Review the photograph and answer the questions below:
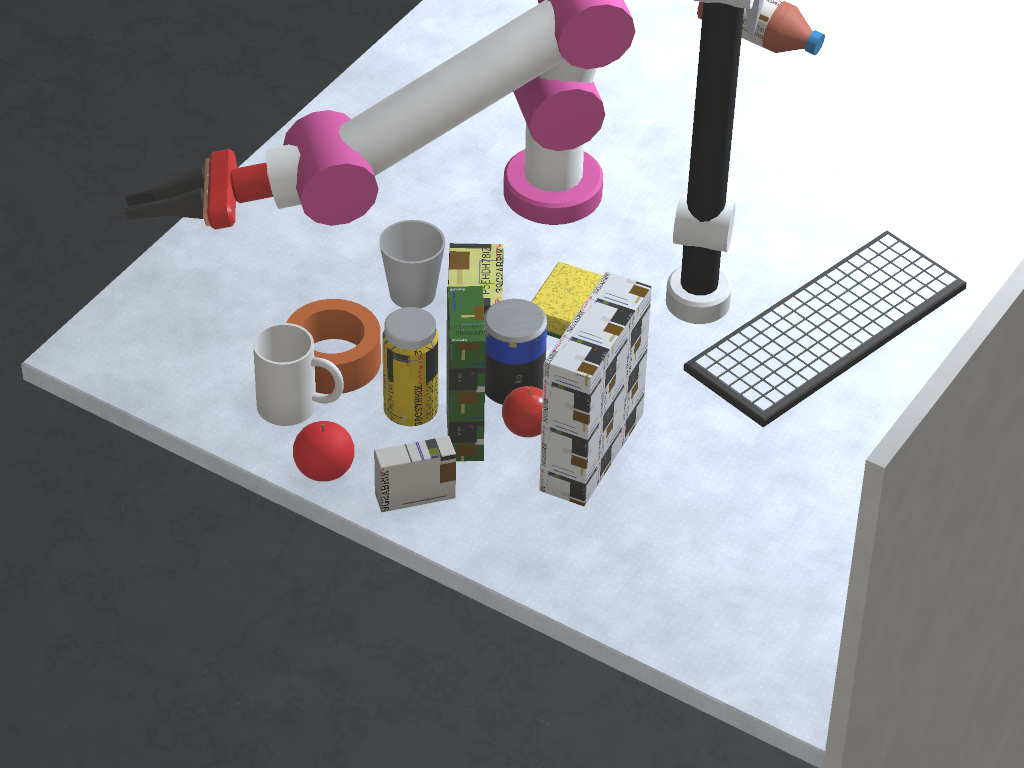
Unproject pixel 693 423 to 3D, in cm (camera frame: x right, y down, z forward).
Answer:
(21.1, 4.6, 356.2)

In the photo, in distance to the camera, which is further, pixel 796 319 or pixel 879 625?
pixel 796 319

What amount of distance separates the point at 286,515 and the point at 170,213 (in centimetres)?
91.7

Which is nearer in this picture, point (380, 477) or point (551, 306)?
point (380, 477)

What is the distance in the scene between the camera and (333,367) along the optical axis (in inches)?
137.93

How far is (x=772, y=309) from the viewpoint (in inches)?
145.07

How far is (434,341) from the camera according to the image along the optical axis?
3.478 metres

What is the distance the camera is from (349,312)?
3617mm

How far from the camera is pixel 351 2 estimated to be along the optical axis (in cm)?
538.5

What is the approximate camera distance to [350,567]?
14.498ft

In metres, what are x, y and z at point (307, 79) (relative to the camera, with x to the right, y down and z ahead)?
(-0.348, -0.518, 5.227)

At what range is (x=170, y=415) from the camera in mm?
3556

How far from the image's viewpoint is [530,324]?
351.7 cm

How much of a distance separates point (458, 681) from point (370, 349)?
32.89 inches

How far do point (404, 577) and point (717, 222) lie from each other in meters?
1.022

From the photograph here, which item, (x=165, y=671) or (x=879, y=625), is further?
(x=165, y=671)

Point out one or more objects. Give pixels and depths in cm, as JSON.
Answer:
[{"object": "cup", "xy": [412, 261], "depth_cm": 371.5}, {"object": "jar", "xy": [410, 366], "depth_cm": 347.6}]

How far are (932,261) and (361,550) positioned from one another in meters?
1.080
